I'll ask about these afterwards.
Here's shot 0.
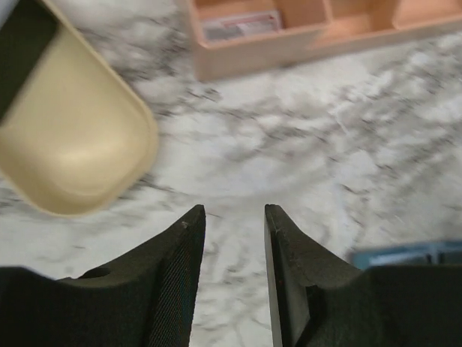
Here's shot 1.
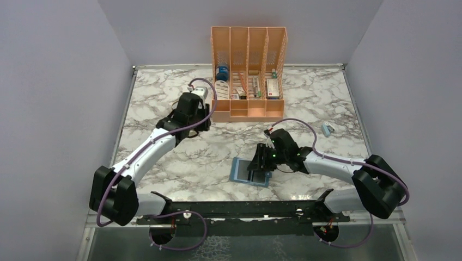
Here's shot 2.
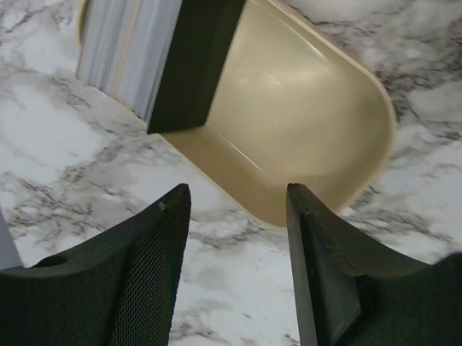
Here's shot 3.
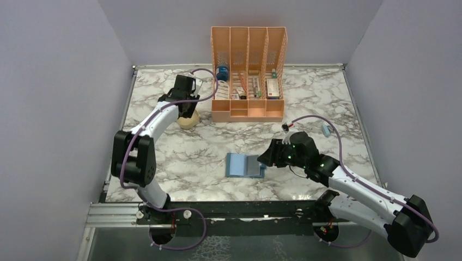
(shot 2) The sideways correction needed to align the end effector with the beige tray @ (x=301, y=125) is 3.6 cm right.
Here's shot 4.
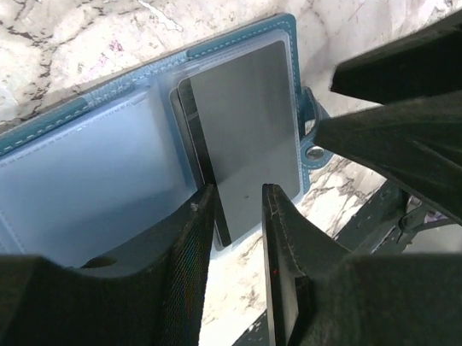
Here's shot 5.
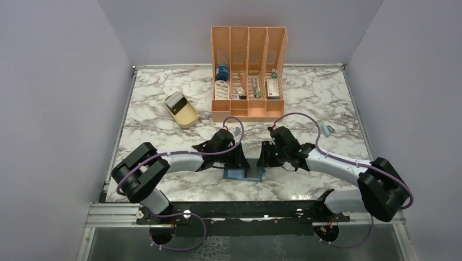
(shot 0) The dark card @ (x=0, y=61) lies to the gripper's left.
